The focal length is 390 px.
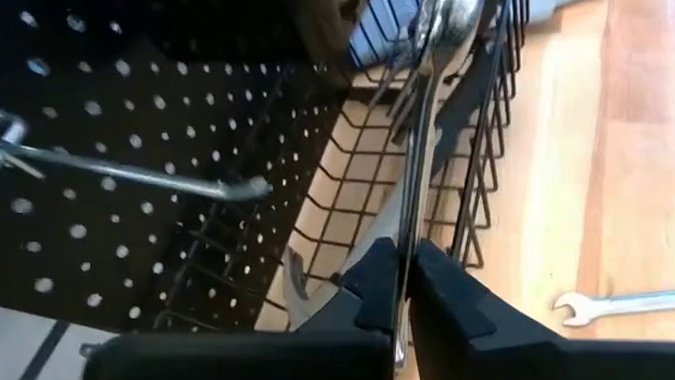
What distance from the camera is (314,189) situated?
0.37m

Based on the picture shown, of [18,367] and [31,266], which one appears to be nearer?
[31,266]

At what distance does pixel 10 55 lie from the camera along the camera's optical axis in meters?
0.16

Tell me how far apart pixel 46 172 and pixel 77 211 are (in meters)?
0.02

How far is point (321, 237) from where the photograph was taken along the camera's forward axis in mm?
345

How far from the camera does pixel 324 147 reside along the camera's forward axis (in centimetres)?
38.1

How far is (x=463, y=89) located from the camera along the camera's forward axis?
0.31 m

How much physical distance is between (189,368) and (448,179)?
33.2 centimetres

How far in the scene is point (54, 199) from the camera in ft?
0.57

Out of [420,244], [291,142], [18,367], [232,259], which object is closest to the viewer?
[420,244]

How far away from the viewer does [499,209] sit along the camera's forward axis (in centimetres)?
31.7

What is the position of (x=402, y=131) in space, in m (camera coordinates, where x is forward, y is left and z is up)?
(0.364, -0.061, 0.055)

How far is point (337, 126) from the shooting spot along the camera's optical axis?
1.298 ft

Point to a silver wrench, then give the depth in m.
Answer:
(645, 301), 0.249 m

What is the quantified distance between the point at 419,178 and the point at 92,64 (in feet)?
0.56

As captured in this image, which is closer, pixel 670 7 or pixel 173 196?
pixel 173 196

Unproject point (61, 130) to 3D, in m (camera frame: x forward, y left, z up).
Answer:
(0.175, 0.121, 0.026)

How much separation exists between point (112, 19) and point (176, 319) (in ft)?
0.55
